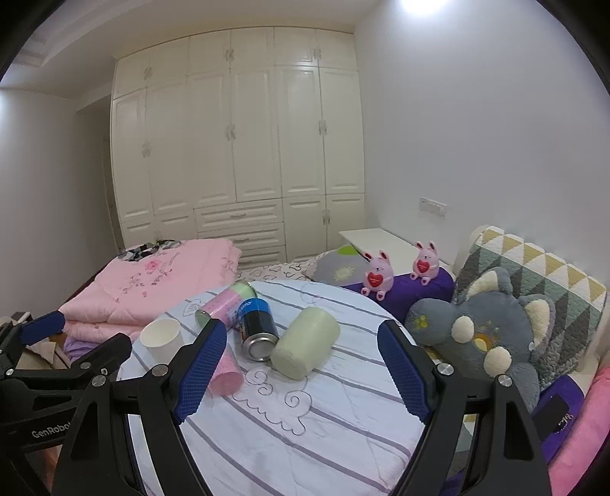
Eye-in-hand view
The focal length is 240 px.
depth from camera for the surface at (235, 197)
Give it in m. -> 1.917m
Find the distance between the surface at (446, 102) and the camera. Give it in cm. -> 88.4cm
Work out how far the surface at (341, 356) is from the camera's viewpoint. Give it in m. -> 0.363m
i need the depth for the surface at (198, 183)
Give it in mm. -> 1799mm
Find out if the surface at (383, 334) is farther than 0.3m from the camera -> no
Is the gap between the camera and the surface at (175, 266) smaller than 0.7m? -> no
